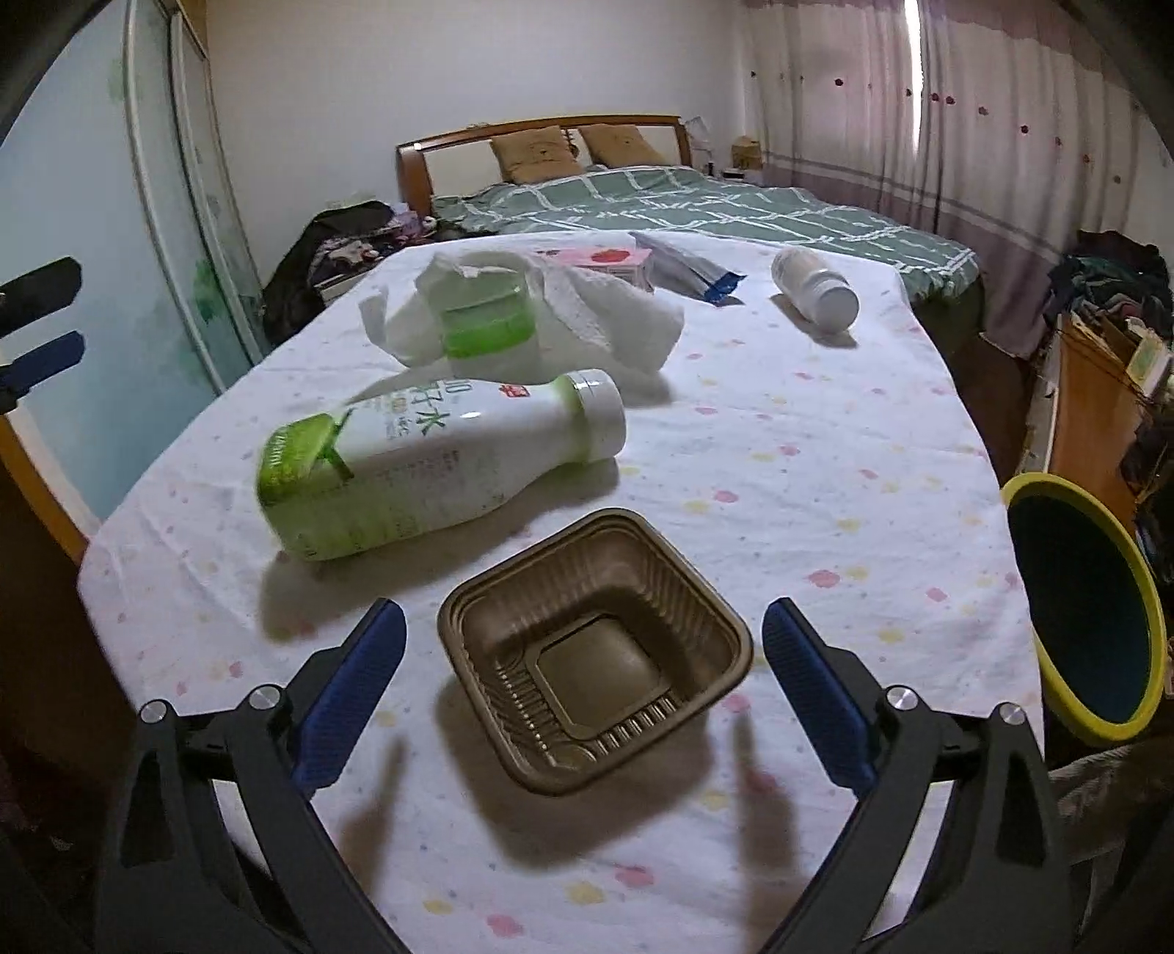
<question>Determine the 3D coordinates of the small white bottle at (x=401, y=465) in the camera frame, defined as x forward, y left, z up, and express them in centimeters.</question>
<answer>(15.0, 6.4, 0.5)</answer>
